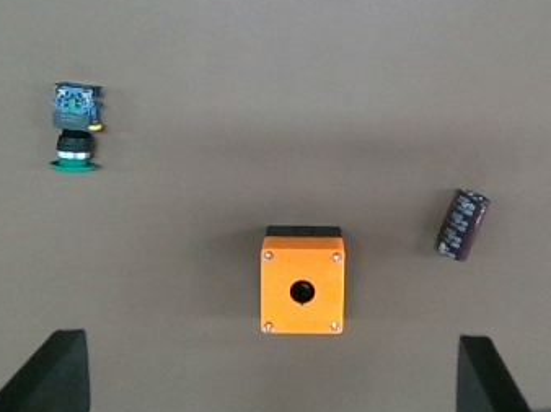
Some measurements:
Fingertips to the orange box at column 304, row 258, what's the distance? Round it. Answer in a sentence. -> From the fingertips, the distance to the orange box at column 304, row 258 comes to 15 in.
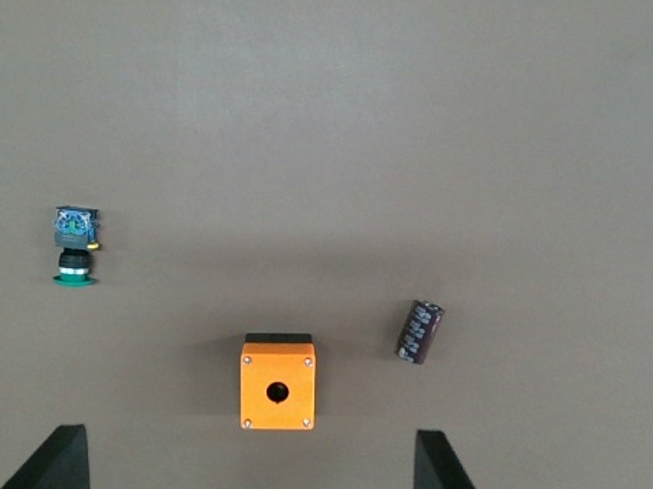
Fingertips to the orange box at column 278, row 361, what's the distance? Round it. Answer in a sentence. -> From the fingertips, the distance to the orange box at column 278, row 361 comes to 15 in.
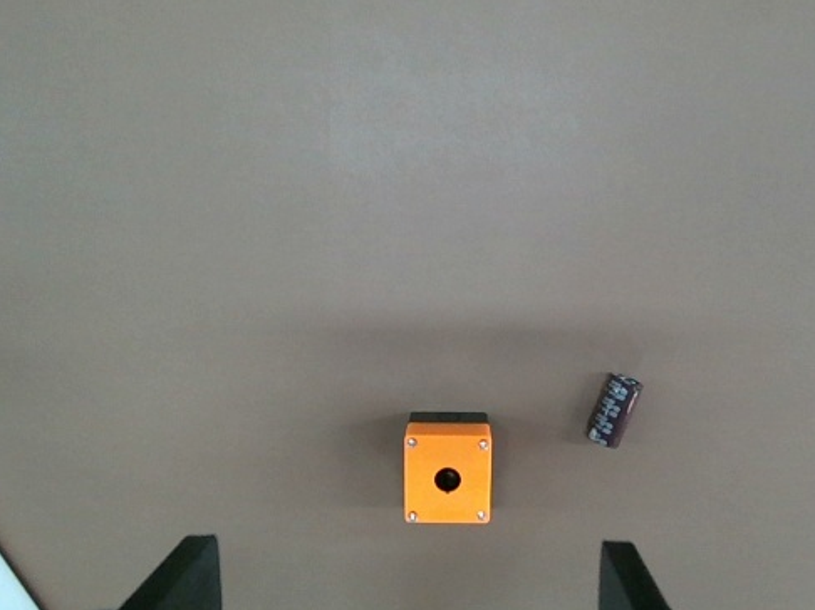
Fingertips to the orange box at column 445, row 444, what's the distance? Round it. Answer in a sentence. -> From the fingertips, the distance to the orange box at column 445, row 444 comes to 15 in.
